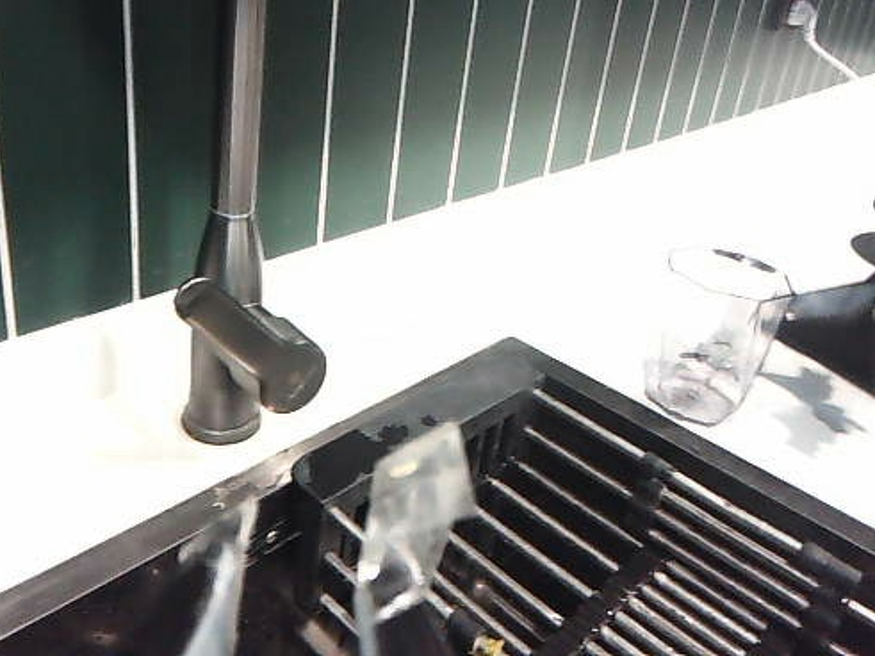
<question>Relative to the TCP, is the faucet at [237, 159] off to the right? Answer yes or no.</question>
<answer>No</answer>
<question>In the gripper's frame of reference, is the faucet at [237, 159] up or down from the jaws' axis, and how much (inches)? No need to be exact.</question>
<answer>Down by 4 in</answer>
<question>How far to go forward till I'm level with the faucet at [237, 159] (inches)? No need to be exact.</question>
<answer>13 in</answer>
